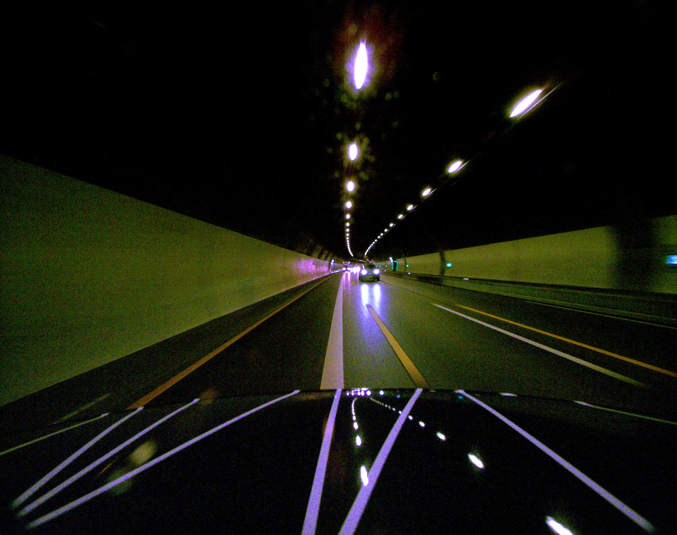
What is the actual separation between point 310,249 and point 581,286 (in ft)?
69.8

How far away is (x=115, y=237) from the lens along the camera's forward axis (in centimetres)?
442

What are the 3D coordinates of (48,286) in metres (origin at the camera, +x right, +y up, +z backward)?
(-4.25, -0.24, -3.47)

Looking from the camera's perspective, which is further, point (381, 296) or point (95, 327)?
point (381, 296)

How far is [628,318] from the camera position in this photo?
5936 mm

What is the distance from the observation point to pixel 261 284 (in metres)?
12.3

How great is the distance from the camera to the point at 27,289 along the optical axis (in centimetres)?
325

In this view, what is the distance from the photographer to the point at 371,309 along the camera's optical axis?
358 inches

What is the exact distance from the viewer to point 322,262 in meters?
42.7

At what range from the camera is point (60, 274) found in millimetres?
3619

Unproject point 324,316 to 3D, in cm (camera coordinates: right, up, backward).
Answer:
(-53, -159, -821)

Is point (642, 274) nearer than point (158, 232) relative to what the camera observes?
No

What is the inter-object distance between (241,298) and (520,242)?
18.3m

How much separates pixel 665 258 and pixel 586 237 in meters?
3.12

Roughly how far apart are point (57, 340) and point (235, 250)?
20.0 ft

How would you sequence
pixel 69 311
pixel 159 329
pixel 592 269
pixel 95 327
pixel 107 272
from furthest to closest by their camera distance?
pixel 592 269
pixel 159 329
pixel 107 272
pixel 95 327
pixel 69 311

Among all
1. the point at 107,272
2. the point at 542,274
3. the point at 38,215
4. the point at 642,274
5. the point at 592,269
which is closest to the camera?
the point at 38,215

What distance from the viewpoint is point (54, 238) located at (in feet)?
11.5

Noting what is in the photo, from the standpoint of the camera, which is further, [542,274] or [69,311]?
[542,274]

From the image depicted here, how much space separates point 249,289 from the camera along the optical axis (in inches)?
422

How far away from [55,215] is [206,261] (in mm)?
4012

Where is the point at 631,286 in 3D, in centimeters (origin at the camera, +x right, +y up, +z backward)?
(1252, -71, -1021)

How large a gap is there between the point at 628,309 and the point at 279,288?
14.8 metres
